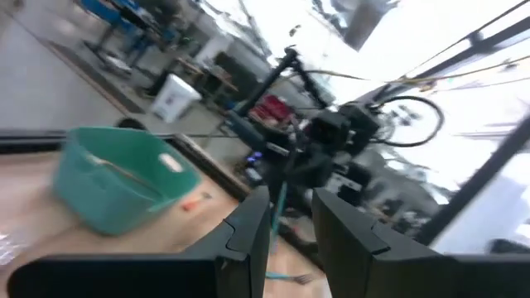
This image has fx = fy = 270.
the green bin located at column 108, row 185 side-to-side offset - 19.4cm to the left
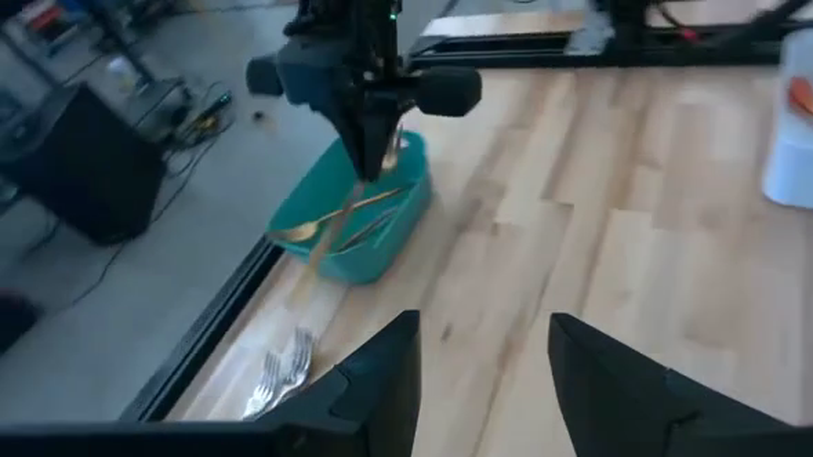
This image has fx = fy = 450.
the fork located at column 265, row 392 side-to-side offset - 20.6cm to the left
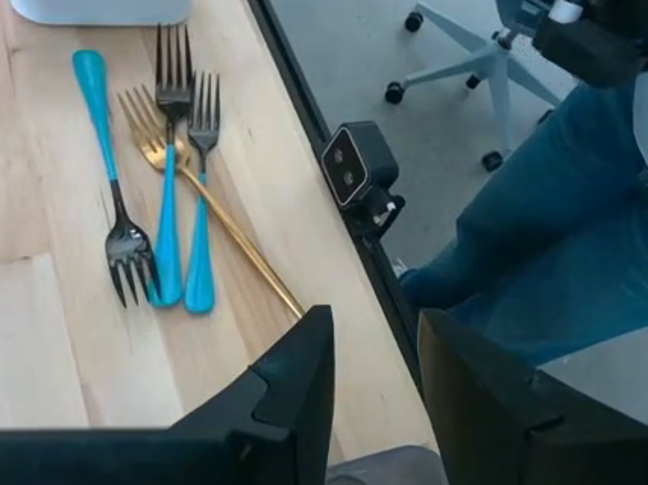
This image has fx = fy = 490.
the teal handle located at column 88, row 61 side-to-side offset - 18.3cm to the left
